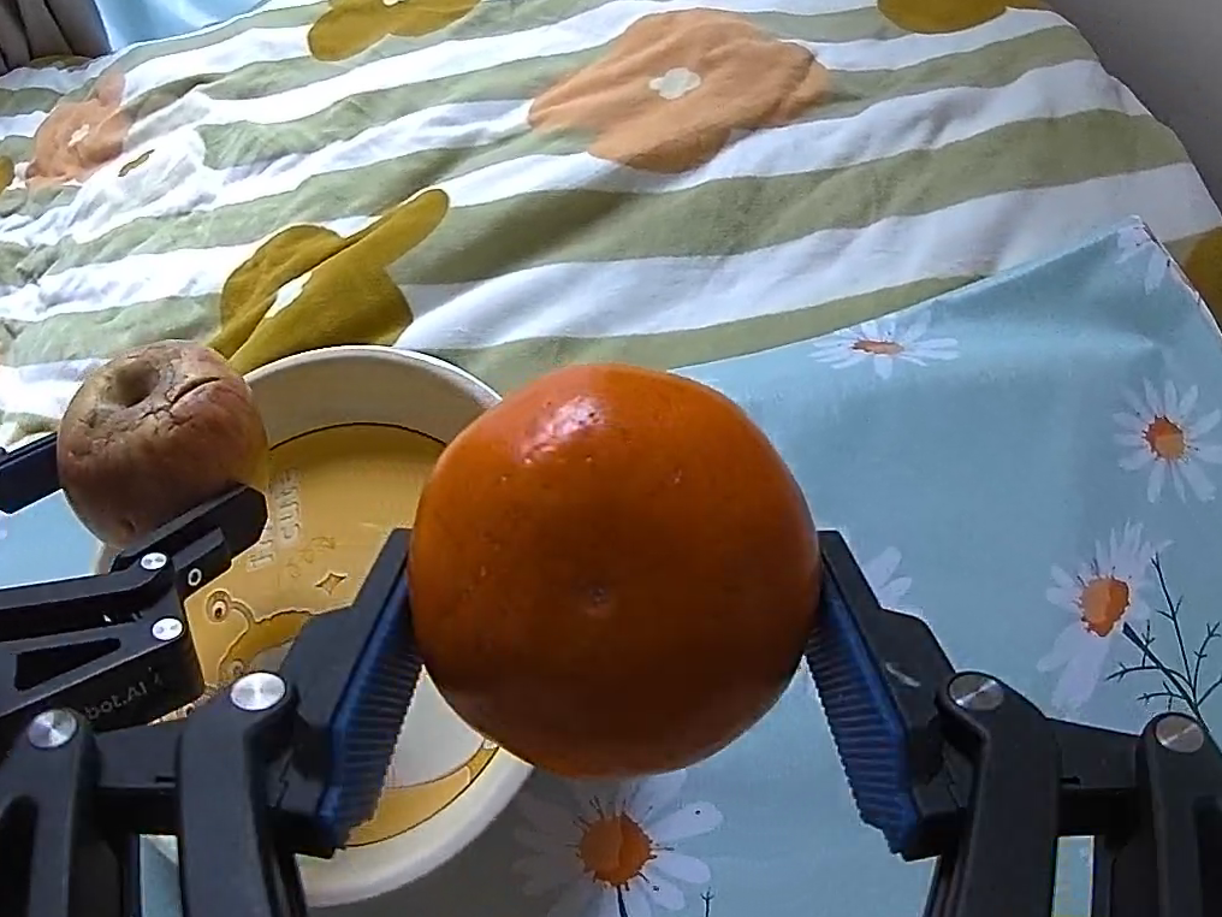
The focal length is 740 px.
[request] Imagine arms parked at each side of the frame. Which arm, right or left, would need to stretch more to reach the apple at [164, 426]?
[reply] right
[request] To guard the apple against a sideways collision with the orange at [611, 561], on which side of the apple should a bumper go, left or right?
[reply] right
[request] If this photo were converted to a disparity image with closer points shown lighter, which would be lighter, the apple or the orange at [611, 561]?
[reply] the orange
